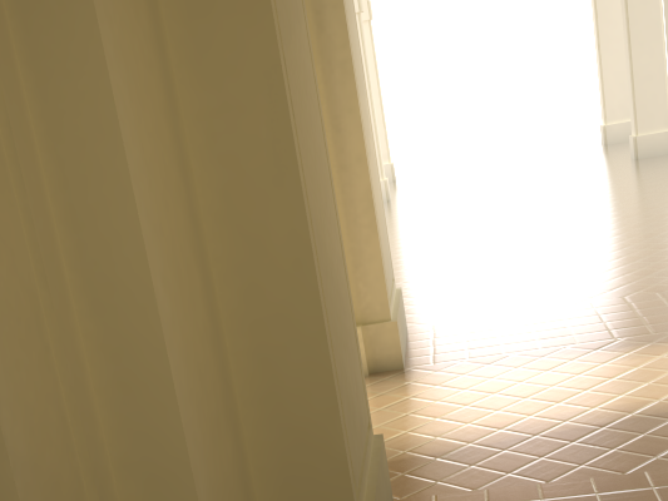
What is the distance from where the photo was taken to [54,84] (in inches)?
148

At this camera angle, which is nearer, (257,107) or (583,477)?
(257,107)

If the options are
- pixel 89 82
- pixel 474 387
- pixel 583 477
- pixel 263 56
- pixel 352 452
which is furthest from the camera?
pixel 474 387

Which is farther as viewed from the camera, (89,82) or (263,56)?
(263,56)

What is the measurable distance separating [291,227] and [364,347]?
4656mm

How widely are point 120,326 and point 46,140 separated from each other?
685 mm

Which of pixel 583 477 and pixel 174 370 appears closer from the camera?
pixel 174 370

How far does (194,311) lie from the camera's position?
4.40 m

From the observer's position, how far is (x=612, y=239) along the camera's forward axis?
45.3 feet

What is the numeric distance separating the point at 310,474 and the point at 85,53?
2.19m

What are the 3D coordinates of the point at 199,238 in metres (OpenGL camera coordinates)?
(-0.57, 0.05, -4.70)

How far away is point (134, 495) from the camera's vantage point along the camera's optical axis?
13.1 ft

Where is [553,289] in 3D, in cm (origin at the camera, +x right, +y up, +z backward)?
(224, -42, -1155)

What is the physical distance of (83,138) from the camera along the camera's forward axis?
3.79m

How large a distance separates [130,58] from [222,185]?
0.87 m

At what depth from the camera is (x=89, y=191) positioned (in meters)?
3.82

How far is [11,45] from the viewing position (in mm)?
3734

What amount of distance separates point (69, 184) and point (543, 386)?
17.2 ft

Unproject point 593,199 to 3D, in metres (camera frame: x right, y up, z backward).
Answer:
(3.93, 0.72, -17.46)

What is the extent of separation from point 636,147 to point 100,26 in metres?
19.1

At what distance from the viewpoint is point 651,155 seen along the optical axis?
21650 mm

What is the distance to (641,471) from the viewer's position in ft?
20.8

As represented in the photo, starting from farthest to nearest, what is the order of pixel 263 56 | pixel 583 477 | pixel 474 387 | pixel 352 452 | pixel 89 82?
pixel 474 387 > pixel 583 477 > pixel 352 452 > pixel 263 56 > pixel 89 82
